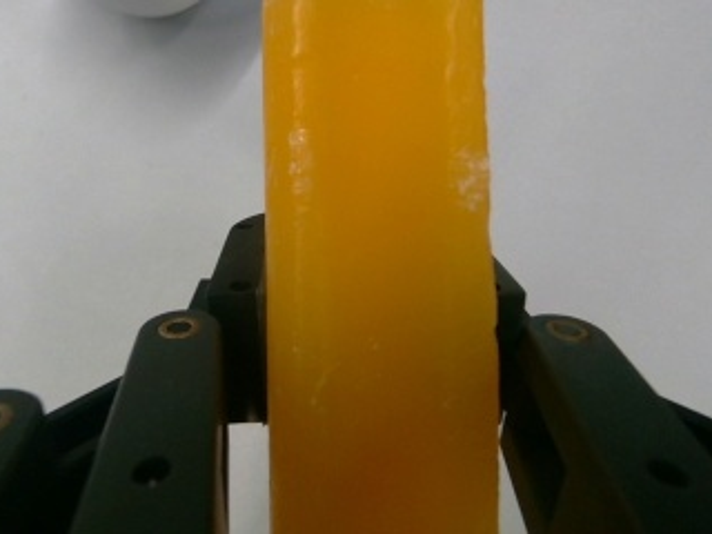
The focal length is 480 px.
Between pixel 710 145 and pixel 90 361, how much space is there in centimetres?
27.2

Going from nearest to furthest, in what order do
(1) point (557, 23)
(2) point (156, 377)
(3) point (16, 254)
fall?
(2) point (156, 377) < (3) point (16, 254) < (1) point (557, 23)

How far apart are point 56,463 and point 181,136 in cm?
16.5

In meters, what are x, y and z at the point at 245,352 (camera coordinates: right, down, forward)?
(-0.019, 0.015, 0.082)

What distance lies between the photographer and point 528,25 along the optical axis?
213 mm

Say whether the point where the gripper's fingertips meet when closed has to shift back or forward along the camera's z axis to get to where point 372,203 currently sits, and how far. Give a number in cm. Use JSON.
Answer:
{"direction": "back", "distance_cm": 3.5}

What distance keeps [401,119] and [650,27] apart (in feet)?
0.663

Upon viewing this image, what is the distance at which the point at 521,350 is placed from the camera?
0.080 m

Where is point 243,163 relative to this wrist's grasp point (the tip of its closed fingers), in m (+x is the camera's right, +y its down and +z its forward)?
(-0.043, -0.039, 0.093)

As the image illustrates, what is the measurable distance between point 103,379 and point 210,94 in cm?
12.8

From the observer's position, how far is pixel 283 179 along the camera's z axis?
72 millimetres

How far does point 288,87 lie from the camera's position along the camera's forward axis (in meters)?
0.072

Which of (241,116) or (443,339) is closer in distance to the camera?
(443,339)

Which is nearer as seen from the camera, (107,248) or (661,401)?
(661,401)

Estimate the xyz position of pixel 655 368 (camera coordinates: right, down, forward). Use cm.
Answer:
(11.8, 4.0, 20.2)

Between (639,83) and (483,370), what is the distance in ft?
0.641

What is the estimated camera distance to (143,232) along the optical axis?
0.640 ft

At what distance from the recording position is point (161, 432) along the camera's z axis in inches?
2.14

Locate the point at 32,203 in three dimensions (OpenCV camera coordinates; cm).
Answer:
(-13.8, -2.7, 19.4)

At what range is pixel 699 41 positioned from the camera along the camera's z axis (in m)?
0.217

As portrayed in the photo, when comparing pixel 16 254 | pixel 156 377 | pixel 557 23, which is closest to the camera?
pixel 156 377

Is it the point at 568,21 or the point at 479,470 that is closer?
the point at 479,470

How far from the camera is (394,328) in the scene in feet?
0.236

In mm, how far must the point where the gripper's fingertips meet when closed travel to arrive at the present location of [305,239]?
37

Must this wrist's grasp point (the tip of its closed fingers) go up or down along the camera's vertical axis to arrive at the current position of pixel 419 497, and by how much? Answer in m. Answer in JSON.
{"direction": "down", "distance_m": 0.039}

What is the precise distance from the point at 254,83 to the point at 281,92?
14.6 cm

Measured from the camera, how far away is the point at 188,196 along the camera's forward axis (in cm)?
19.8
